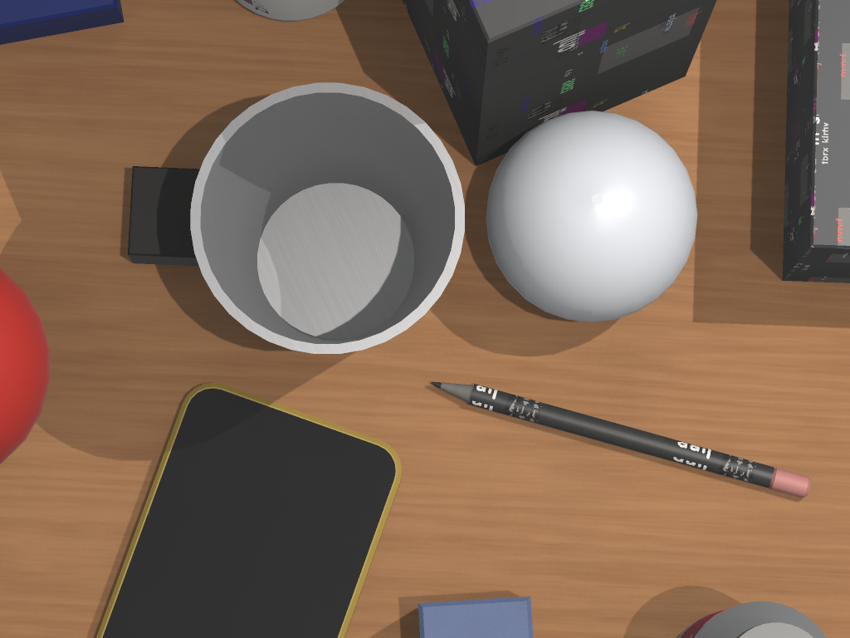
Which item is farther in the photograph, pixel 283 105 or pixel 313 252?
pixel 313 252

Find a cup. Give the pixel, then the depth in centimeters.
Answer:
[327, 218], 101.5 centimeters

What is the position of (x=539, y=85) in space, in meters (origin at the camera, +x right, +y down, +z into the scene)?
(0.034, -0.069, 0.926)

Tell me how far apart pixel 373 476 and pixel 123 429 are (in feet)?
0.273

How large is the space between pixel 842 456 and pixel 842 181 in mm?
108

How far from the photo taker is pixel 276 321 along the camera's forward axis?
979mm

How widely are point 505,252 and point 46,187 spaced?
0.159 m

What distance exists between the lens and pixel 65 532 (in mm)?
1006

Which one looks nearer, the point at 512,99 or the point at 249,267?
the point at 512,99

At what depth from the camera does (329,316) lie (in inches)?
39.80

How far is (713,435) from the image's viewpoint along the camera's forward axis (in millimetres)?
1010

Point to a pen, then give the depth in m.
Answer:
(630,438), 1.003 m

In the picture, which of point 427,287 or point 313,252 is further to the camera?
point 313,252

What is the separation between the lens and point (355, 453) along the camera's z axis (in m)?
1.001

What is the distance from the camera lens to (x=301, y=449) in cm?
100.1

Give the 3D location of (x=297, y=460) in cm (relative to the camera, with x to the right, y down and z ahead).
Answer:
(-4.1, 4.5, 100.1)

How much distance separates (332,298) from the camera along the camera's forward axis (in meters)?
1.012

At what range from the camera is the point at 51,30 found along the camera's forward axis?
1.018 meters

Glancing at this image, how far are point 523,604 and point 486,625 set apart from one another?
13 mm
